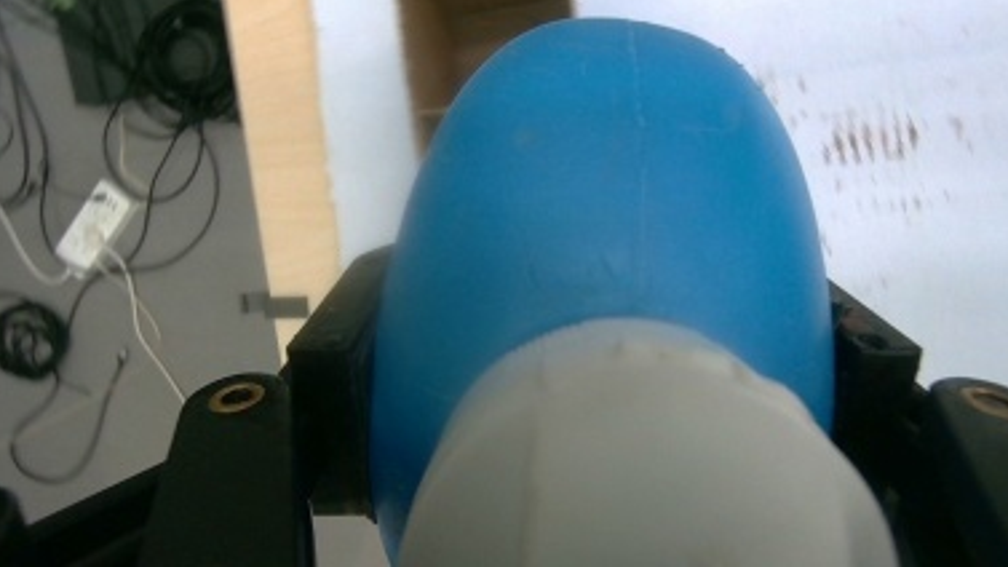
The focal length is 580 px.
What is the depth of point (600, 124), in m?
0.080
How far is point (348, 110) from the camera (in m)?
0.517
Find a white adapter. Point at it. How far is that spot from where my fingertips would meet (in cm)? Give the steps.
Where the fingertips would meet: pixel (566, 285), depth: about 11.4 cm
White adapter: pixel (108, 209), depth: about 129.1 cm
Ahead = object depth - fingertip depth = 129.1 - 11.4 = 117.7 cm
Right of the fingertips: about -92.5 cm
Down from the fingertips: about -9.0 cm
Distance = sqrt(ahead^2 + right^2 + down^2) = sqrt(117.7^2 + (-92.5)^2 + (-9.0)^2) = 150.0 cm
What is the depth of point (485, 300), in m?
0.073
